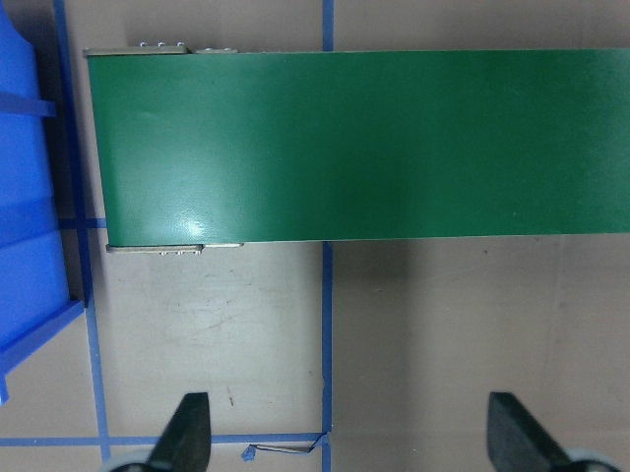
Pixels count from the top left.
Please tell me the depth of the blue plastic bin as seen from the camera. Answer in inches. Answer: approximately 15.5 in
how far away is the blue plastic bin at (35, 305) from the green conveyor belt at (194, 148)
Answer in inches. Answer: approximately 7.8 in
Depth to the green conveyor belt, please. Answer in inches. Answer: approximately 14.4 in
